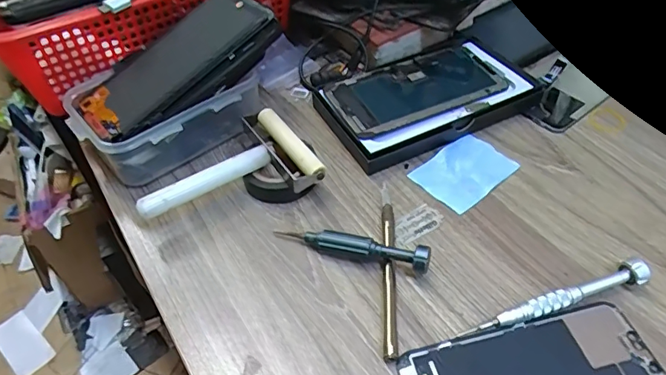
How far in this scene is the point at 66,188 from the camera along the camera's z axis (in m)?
0.901

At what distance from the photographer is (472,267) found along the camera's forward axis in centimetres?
31.9

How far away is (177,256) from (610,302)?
0.926 feet

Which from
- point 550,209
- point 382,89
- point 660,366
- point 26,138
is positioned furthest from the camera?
point 26,138

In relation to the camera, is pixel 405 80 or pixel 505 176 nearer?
pixel 505 176

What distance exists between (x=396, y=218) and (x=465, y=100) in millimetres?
134

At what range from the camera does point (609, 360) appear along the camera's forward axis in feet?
0.899

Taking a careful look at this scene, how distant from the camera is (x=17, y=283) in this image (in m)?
1.149

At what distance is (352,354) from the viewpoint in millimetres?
281

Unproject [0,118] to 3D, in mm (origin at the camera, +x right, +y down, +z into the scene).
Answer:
(-728, -150, 1055)

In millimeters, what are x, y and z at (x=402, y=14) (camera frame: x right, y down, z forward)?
(65, -162, 451)

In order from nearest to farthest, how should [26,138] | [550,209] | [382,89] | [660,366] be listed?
[660,366] → [550,209] → [382,89] → [26,138]

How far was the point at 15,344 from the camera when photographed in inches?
42.05

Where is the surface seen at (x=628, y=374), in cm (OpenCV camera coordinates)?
(16.4, 10.4, 26.8)

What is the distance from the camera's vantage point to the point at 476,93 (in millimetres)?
414

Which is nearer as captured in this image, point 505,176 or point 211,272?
point 211,272

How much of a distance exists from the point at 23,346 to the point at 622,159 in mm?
1196

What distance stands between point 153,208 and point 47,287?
2.914 ft

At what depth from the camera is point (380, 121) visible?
0.392 meters

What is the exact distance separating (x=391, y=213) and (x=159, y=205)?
15.9cm

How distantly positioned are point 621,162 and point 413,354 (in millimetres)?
237

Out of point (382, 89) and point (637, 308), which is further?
point (382, 89)

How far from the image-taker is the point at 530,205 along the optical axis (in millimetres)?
349
